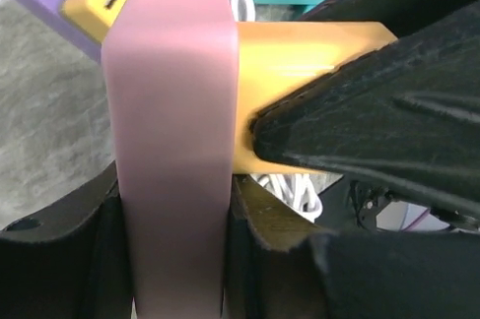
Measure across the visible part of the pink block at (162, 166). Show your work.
Real size ≈ 2.6 cm
Edges: (116, 166), (232, 166)
Size in the image = 232 - 116 = 116 px
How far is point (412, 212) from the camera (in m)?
0.603
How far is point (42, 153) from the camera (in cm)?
27.0
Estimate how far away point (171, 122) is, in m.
0.080
